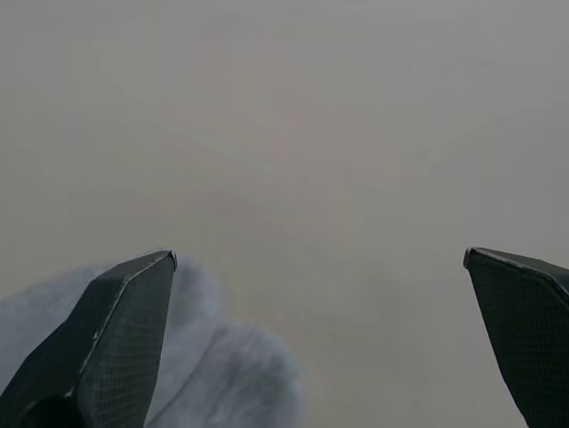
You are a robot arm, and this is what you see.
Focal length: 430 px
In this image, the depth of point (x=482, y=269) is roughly 94 millimetres.
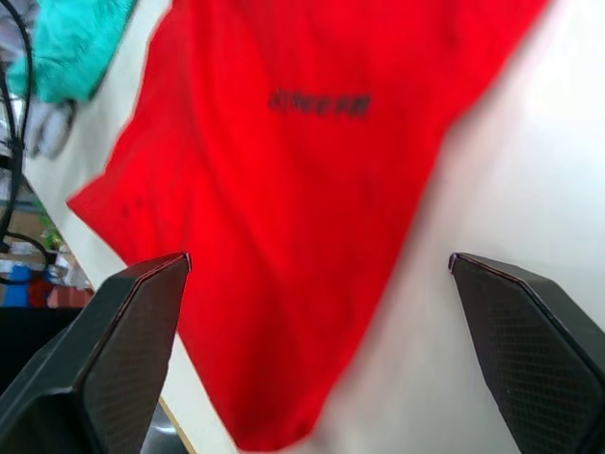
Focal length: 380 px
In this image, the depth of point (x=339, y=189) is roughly 119 millimetres.
